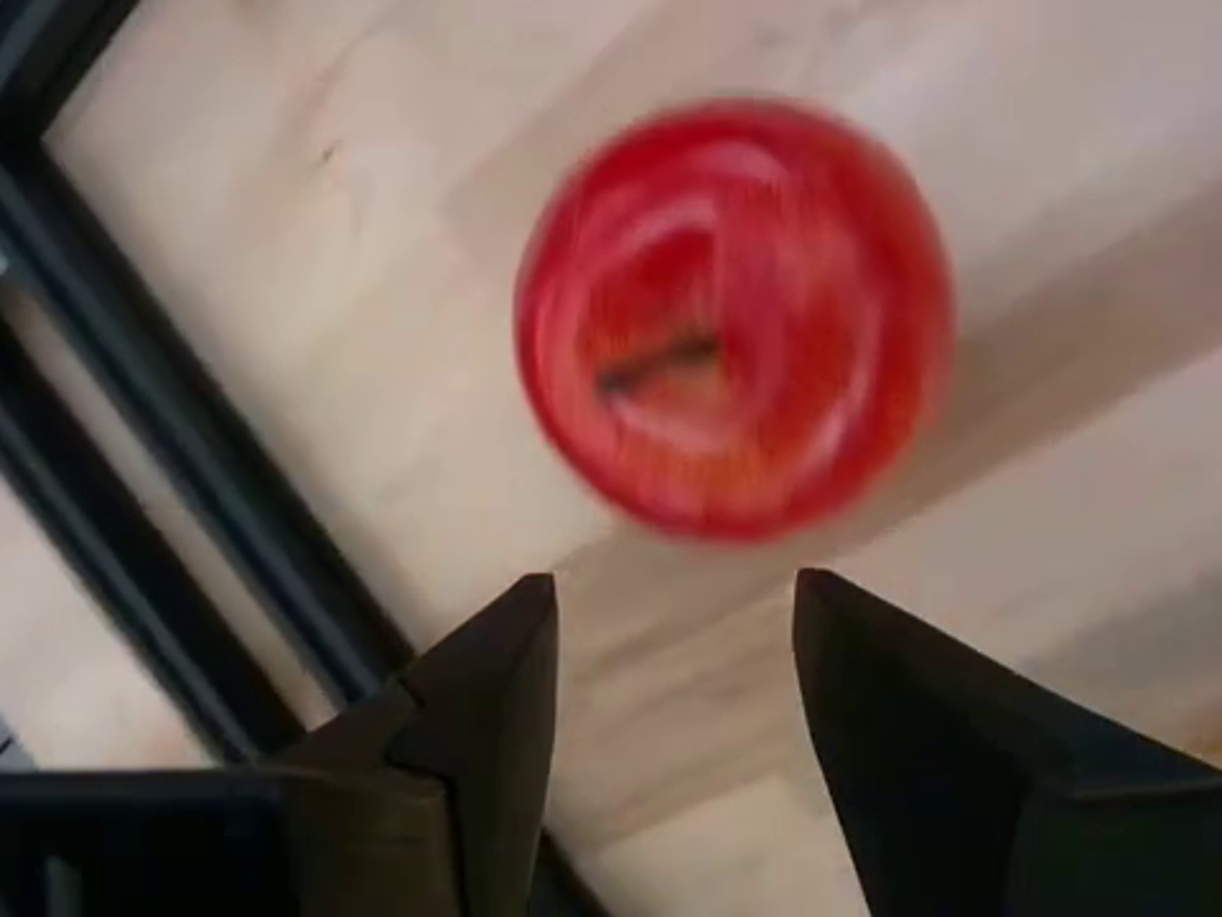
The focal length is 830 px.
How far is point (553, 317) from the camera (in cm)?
14.4
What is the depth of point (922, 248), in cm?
13.2
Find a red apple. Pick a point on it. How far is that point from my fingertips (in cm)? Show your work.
Where the fingertips would meet: pixel (674, 611), depth ~ 11.0 cm
Red apple: pixel (737, 322), depth ~ 13.3 cm
Forward = object depth - fingertip depth = 13.3 - 11.0 = 2.3 cm
Right of the fingertips ~ 1.2 cm
Down from the fingertips ~ -4.2 cm
Straight-line distance = sqrt(forward**2 + right**2 + down**2) = sqrt(2.3**2 + 1.2**2 + (-4.2)**2) = 4.9 cm
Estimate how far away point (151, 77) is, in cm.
22.8
